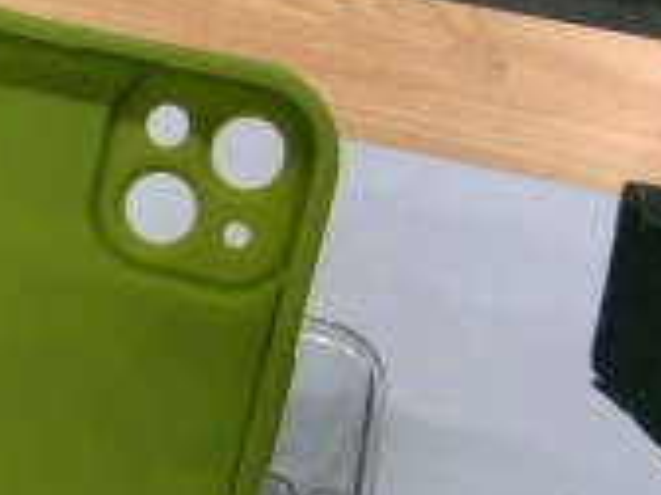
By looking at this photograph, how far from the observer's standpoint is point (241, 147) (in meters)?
0.266

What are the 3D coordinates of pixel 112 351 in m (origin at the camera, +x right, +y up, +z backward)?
(-0.039, -0.019, -0.150)

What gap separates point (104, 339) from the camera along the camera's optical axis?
150 millimetres

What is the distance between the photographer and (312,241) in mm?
144

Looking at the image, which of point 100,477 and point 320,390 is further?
point 320,390

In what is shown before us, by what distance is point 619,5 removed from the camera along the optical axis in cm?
131.1

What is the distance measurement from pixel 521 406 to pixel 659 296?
147 millimetres

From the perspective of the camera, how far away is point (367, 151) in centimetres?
27.1

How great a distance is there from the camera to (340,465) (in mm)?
218

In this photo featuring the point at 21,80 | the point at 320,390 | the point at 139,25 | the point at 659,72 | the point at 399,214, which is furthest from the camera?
the point at 659,72

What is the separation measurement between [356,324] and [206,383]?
92mm

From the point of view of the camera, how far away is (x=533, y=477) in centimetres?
22.6

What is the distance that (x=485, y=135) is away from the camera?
12.22 inches

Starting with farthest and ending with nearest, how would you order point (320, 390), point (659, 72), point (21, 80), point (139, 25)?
point (659, 72), point (139, 25), point (320, 390), point (21, 80)

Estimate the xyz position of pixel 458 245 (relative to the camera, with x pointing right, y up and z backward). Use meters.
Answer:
(0.035, 0.001, -0.258)

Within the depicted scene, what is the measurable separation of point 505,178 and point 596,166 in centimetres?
5.2

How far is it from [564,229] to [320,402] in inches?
3.68

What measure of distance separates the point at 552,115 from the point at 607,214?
0.197 feet

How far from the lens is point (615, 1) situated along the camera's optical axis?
4.307ft

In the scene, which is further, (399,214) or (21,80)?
(399,214)

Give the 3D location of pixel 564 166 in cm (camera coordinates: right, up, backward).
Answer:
(7.7, 2.8, -30.9)

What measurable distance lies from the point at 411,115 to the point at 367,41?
3.8cm

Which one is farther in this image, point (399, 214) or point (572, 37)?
point (572, 37)
